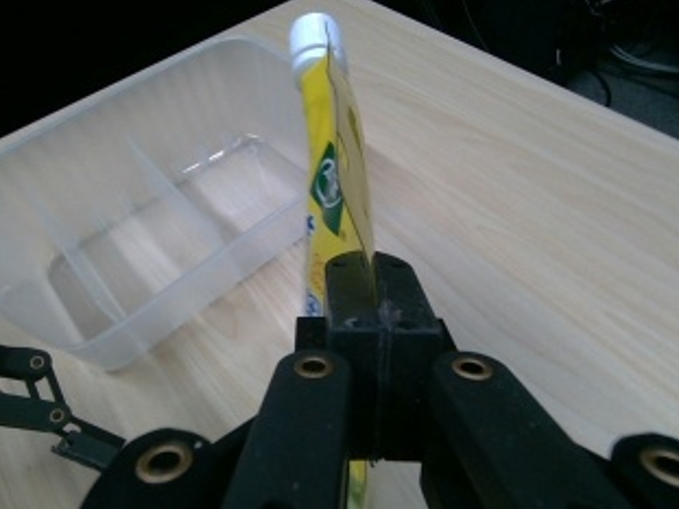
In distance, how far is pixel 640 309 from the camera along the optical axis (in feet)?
0.990

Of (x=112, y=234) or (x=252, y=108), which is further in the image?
(x=252, y=108)

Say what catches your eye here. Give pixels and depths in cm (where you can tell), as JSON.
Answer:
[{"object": "pouch", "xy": [332, 188]}, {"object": "container", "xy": [127, 241], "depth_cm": 36.3}]

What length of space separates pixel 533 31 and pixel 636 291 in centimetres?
121.6

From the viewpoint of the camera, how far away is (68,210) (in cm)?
34.3

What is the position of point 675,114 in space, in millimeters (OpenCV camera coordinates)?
(978, -408, 1424)

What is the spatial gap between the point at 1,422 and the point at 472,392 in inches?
7.06

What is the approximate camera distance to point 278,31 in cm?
53.9

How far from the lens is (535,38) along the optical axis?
1.304 meters

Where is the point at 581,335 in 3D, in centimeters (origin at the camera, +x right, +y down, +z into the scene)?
(14.6, 4.9, 29.3)

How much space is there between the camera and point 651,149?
386mm

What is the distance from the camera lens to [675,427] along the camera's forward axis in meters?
0.259

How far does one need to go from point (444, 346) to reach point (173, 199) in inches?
13.54

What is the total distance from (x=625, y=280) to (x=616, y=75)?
1.540m

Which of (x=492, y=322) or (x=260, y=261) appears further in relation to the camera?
(x=260, y=261)

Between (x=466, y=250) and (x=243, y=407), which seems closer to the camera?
(x=243, y=407)

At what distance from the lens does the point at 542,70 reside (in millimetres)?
1366

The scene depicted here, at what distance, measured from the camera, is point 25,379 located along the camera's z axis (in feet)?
0.587
